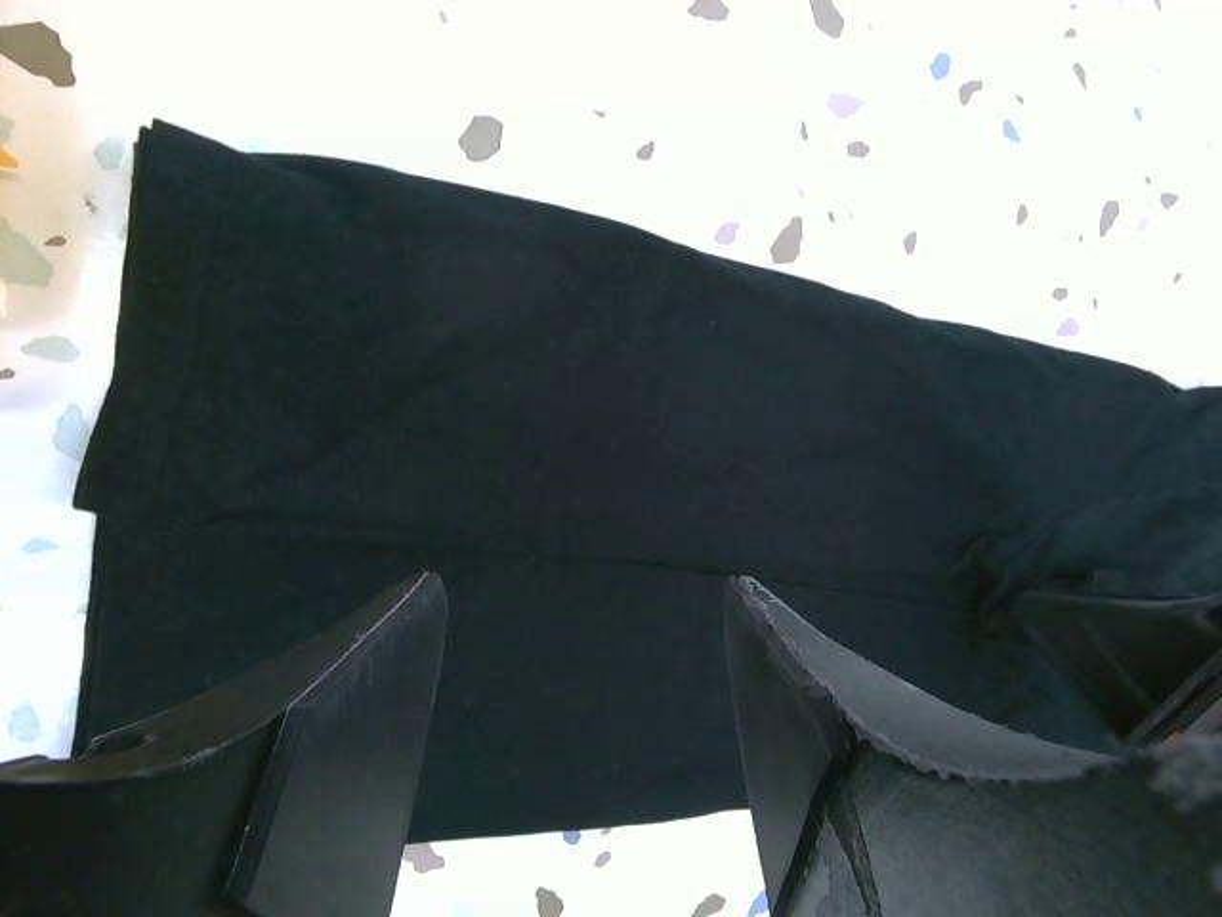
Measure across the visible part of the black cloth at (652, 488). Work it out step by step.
Actual size ≈ 24.2 cm
Edge pixels: (579, 828), (703, 255)
Size in pixels = √((703 − 579)² + (828 − 255)²) = 586 px
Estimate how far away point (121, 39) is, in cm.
22.2
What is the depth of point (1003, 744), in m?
0.07
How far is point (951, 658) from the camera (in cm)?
39.1
